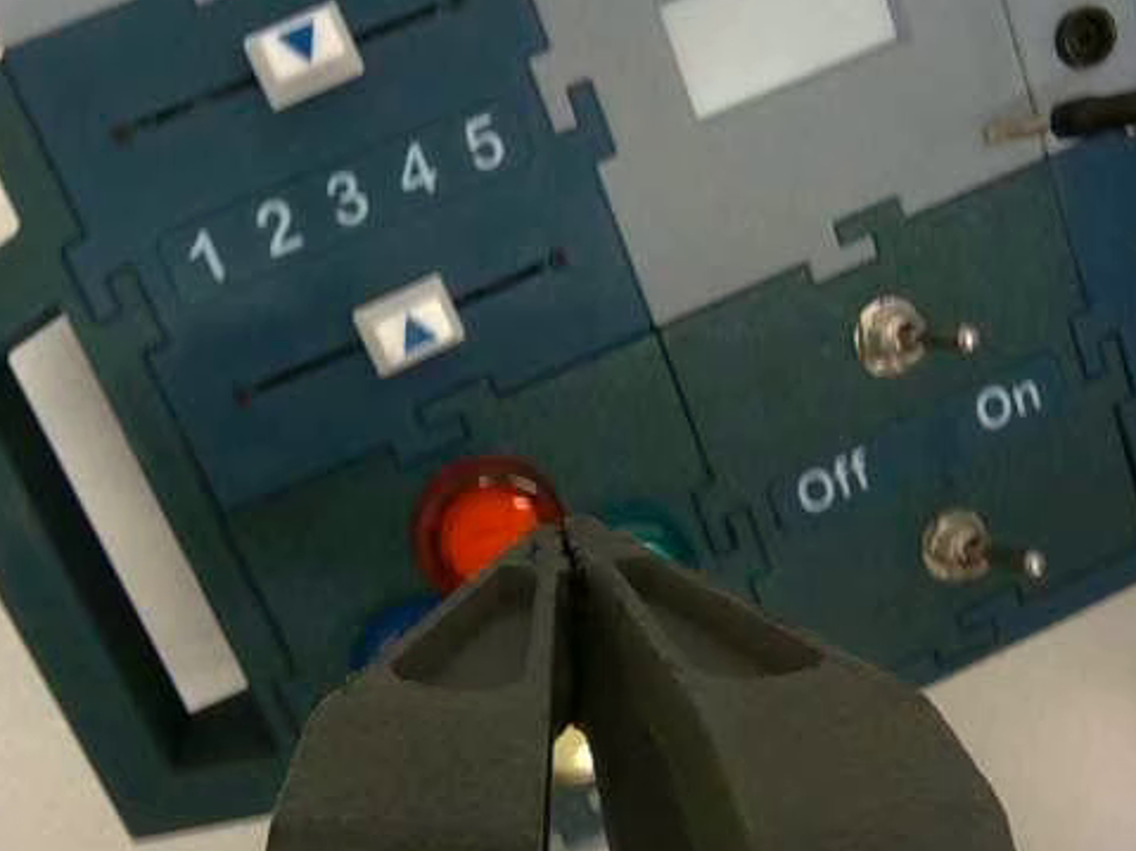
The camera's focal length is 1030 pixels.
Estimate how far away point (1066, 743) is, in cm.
35.7
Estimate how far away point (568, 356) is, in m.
0.22
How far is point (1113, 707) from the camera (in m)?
0.36
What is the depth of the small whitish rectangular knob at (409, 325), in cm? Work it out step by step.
Actual size: about 2.0 cm
Edges: (366, 346), (454, 305)
Size in the image = sqrt((454 - 366)^2 + (346 - 305)^2) = 97 px
Distance = focal length * actual size / size in the image = 1030 * 2.0 / 97 = 21.2 cm
